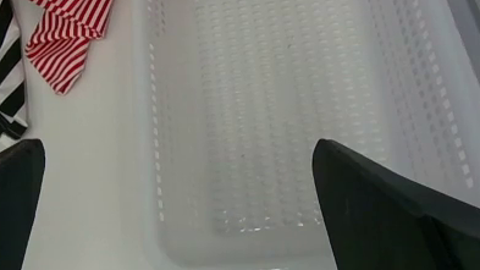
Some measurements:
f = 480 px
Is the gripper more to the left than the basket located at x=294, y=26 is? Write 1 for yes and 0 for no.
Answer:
1
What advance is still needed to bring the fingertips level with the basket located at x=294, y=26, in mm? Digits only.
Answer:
312
